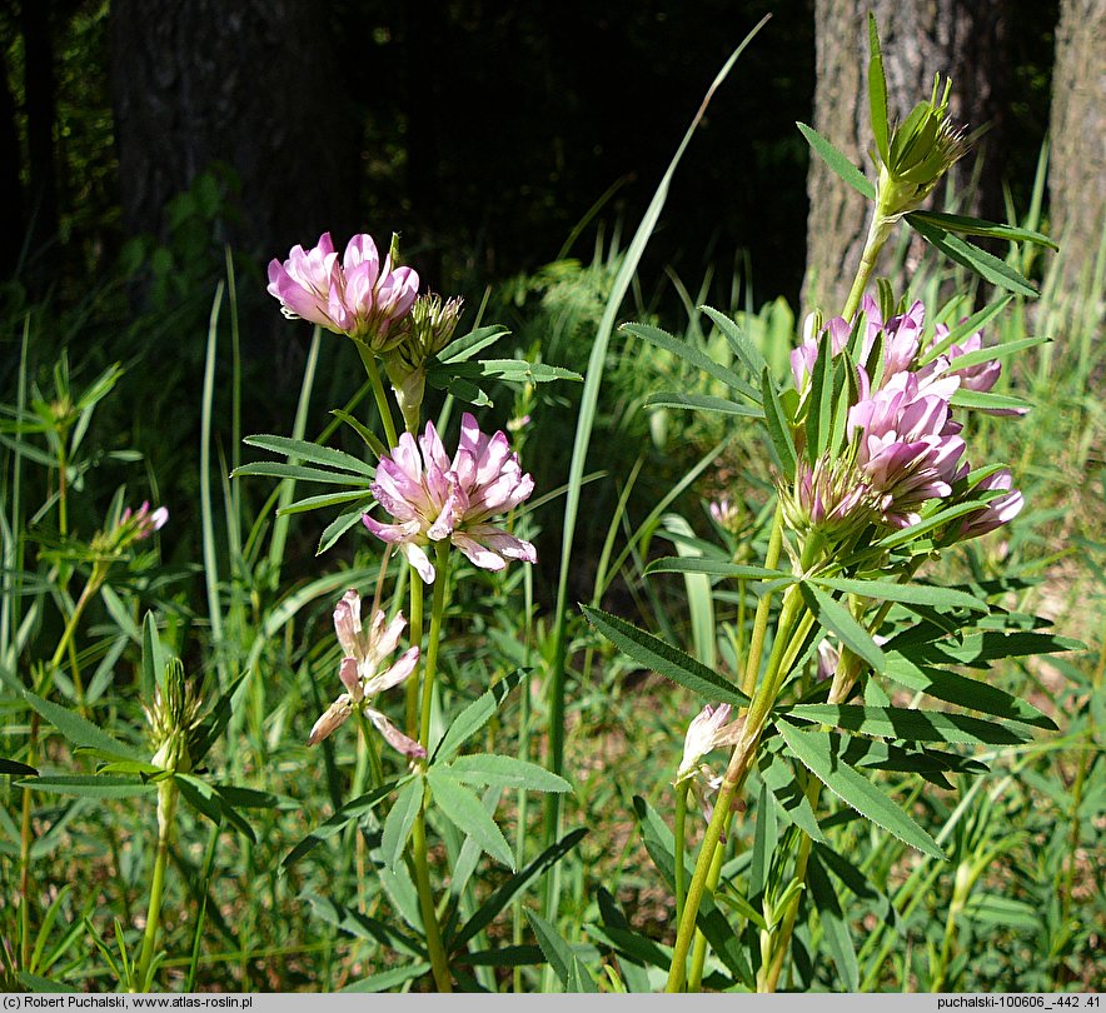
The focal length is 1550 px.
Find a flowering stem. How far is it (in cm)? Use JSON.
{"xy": [733, 783], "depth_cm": 28.5}
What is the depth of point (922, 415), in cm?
25.9
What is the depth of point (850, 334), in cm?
27.7
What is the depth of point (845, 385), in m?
0.264
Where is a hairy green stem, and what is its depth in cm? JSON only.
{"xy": [157, 879], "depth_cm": 32.0}
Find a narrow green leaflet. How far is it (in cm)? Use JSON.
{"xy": [910, 724], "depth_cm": 27.9}
